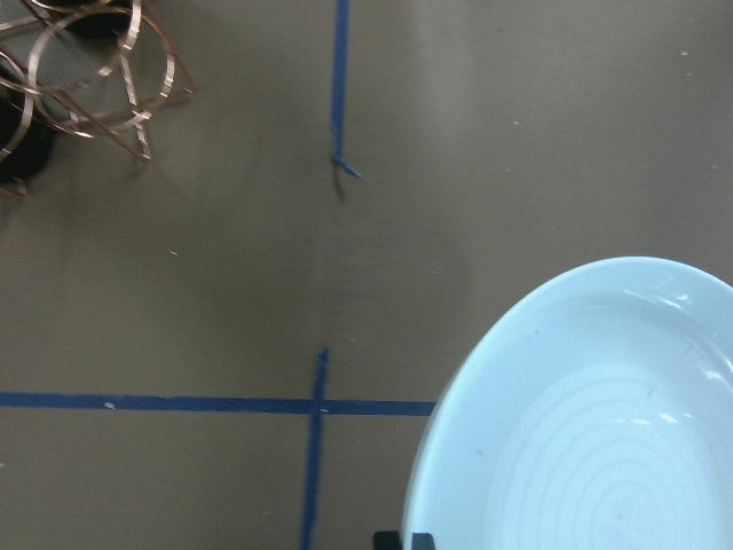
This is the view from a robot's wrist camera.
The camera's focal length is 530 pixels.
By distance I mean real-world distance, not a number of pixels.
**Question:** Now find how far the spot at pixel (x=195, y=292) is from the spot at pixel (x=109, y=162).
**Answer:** 10.4 cm

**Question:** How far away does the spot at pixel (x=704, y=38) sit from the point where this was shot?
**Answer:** 43.8 cm

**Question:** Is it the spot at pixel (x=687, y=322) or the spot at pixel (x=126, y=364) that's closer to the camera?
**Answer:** The spot at pixel (x=687, y=322)

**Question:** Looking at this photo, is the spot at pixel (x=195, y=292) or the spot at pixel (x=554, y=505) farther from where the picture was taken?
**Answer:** The spot at pixel (x=195, y=292)

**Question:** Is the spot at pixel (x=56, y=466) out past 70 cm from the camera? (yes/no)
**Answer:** No

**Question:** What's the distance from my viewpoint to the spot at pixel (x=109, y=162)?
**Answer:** 35.3 cm

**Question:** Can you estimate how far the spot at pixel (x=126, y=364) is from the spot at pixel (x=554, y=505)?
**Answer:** 26.4 cm

